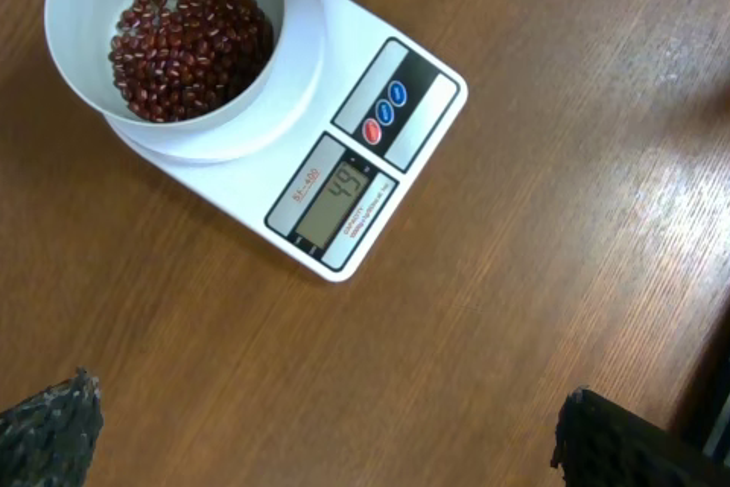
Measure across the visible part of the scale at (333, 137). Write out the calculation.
Physical size ≈ 15.1 cm
Opposite edges: (222, 208), (357, 6)
Size in the image = sqrt((357 - 222)^2 + (208 - 6)^2) = 243 px
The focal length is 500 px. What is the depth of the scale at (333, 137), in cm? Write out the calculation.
Distance from the camera = focal length * physical size / size in the image = 500 * 15.1 / 243 = 31.1 cm
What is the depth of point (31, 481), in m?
0.076
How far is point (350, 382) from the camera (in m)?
0.306
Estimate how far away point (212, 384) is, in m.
0.306
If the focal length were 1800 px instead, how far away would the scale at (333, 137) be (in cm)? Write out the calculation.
Distance from the camera = focal length * physical size / size in the image = 1800 * 15.1 / 243 = 111.9 cm
